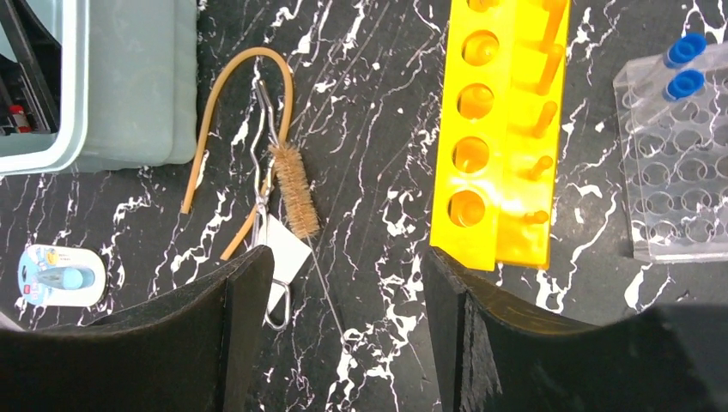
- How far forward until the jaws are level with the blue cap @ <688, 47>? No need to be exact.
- Around 4in forward.
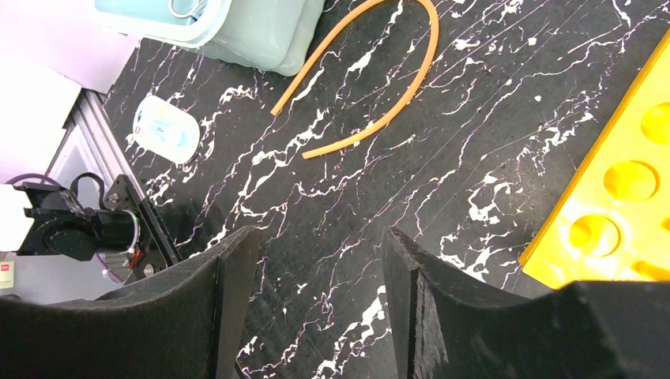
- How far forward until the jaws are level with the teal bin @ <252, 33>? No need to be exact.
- Around 8in forward.
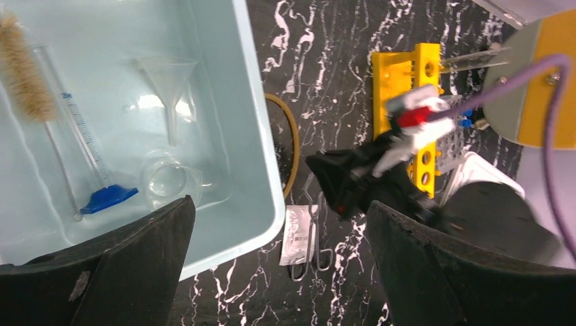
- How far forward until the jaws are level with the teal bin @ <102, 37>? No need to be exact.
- Around 9in forward.
